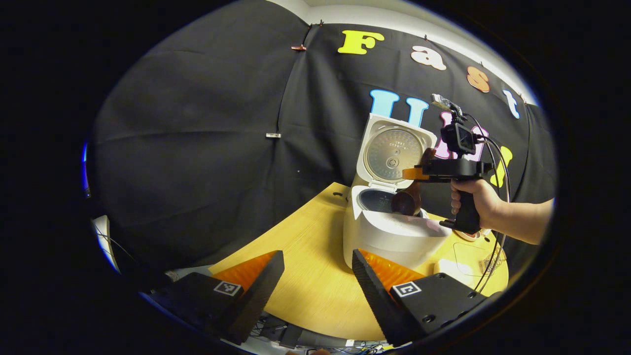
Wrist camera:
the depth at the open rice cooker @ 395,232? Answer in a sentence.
Along the camera's viewing axis, the open rice cooker @ 395,232 is 24.8 cm out.
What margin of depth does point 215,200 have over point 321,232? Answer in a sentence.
Measured from the camera, point 215,200 sits behind point 321,232 by 18.6 cm.
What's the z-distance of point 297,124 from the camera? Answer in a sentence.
Seen from the camera, point 297,124 lies at a depth of 87.6 cm.
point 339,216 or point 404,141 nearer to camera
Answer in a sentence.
Weighing point 339,216 against point 404,141 for camera distance, the nearer is point 404,141.
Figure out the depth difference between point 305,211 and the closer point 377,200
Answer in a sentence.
Seen from the camera, point 305,211 lies further off than point 377,200 by about 8.9 cm.
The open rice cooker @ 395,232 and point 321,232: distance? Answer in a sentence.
Point 321,232 lies at a distance from the open rice cooker @ 395,232 of about 26.8 cm.
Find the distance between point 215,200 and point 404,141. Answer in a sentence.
Point 404,141 lies at a distance from point 215,200 of about 84.9 cm.
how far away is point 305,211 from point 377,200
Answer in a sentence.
The Euclidean distance from point 377,200 to point 305,211 measures 26.3 cm.
